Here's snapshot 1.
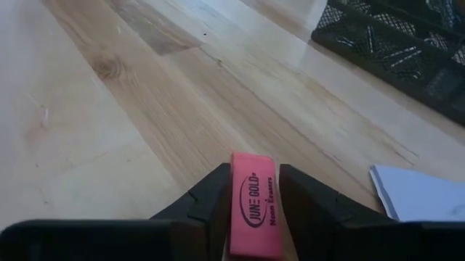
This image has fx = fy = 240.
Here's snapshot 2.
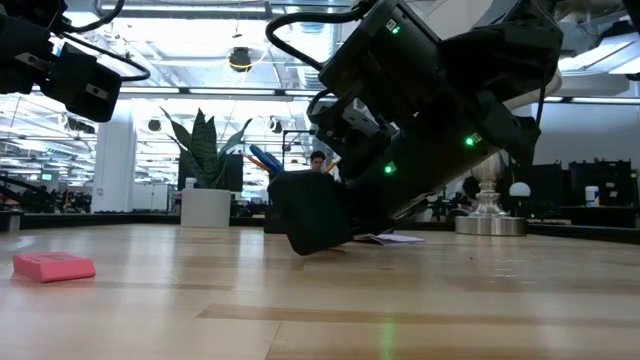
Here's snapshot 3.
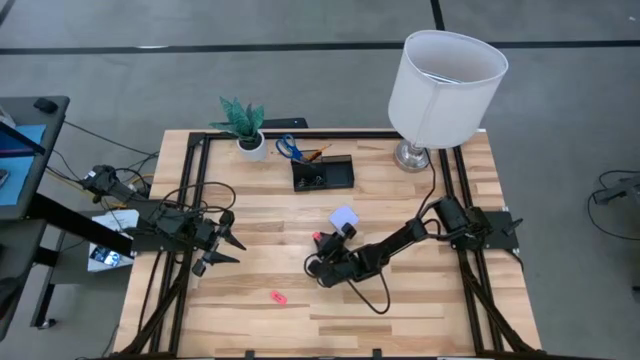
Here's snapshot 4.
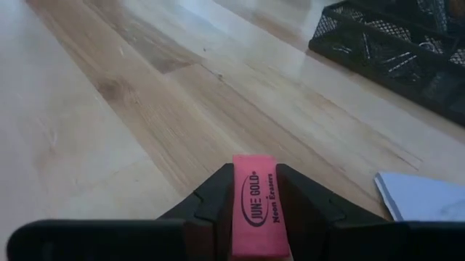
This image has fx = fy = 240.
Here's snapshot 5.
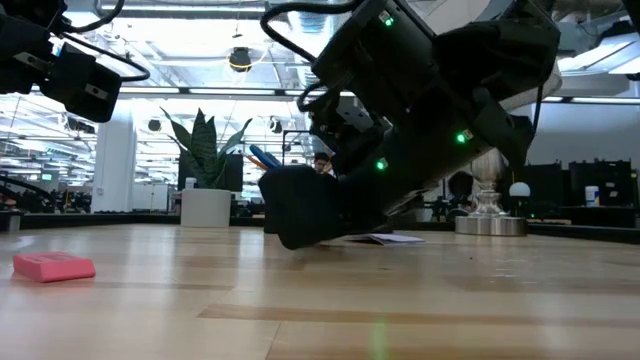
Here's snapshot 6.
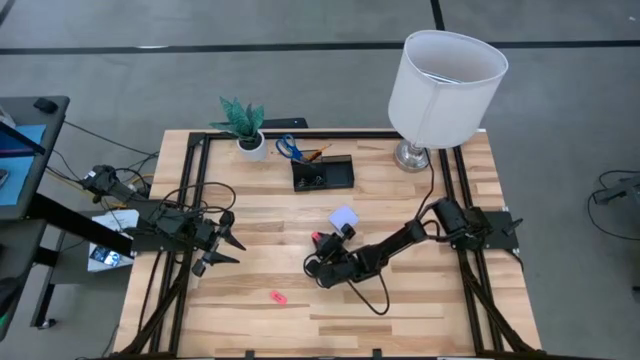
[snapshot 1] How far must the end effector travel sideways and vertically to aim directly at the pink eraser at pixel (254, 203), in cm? Shift it 0.2 centimetres left and 0.1 centimetres down.
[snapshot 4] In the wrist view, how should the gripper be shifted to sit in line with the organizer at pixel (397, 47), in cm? Correction is 11.6 centimetres right and 5.3 centimetres up.
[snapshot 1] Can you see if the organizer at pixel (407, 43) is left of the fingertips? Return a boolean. false
